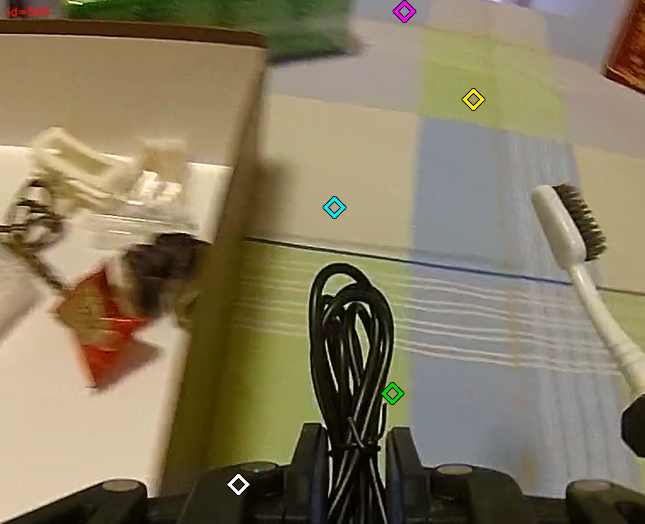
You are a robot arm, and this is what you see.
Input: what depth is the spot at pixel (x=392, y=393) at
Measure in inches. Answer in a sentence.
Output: The camera sees the spot at pixel (x=392, y=393) at a depth of 14.4 in.
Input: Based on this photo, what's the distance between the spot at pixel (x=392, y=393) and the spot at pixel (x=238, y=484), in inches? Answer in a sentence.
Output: The actual distance between the spot at pixel (x=392, y=393) and the spot at pixel (x=238, y=484) is close to 11.0 in.
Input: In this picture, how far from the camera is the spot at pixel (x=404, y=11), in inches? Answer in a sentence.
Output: From the lens, the spot at pixel (x=404, y=11) is about 27.2 in away.
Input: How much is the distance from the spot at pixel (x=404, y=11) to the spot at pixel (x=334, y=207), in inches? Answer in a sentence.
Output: The actual distance between the spot at pixel (x=404, y=11) and the spot at pixel (x=334, y=207) is close to 13.6 in.
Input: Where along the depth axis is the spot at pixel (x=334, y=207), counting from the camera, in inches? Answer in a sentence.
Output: The camera is separated from the spot at pixel (x=334, y=207) by 18.3 in.
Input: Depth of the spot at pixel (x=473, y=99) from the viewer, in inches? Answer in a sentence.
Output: The camera depth at the spot at pixel (x=473, y=99) is 22.9 in.
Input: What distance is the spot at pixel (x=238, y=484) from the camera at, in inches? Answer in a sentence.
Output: In camera coordinates, the spot at pixel (x=238, y=484) has a depth of 3.7 in.
